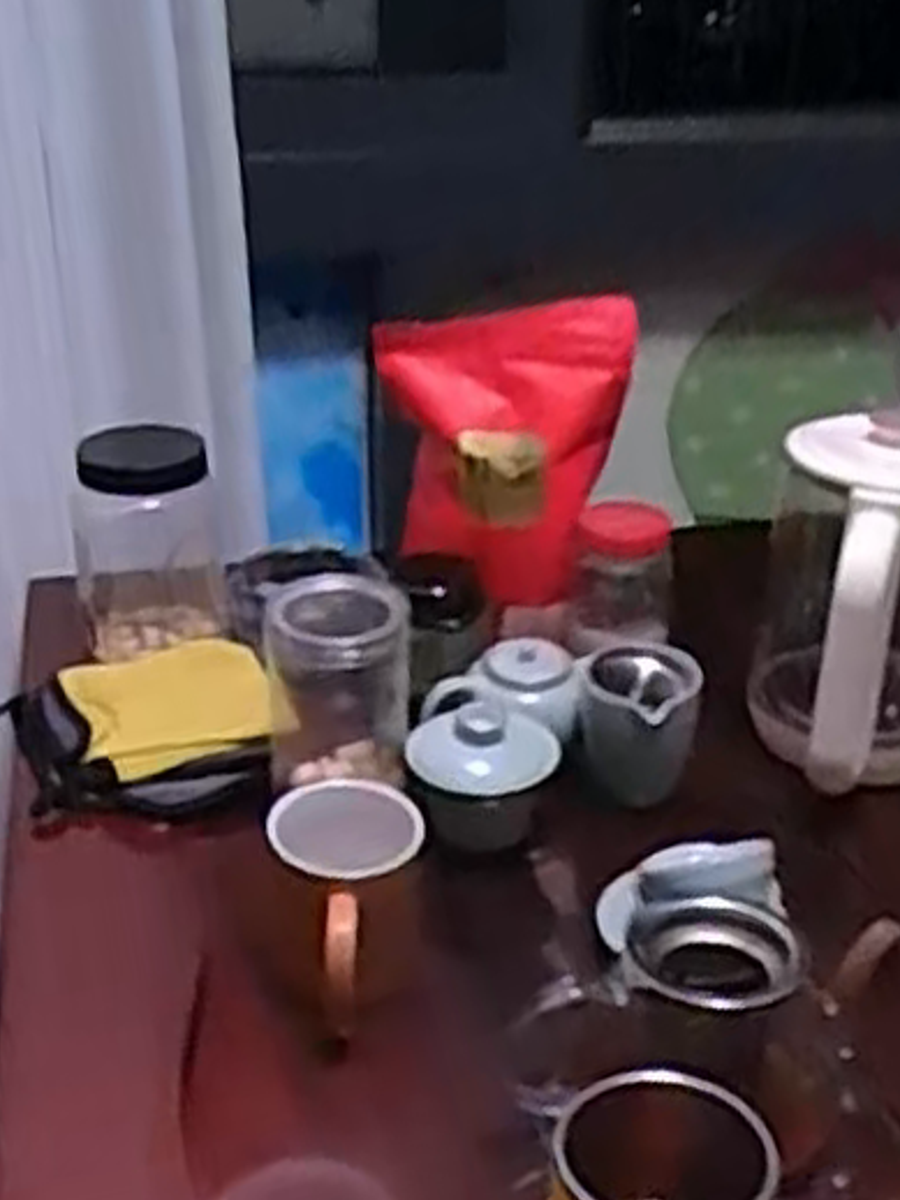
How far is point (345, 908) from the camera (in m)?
0.81
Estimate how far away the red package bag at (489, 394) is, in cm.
106.8
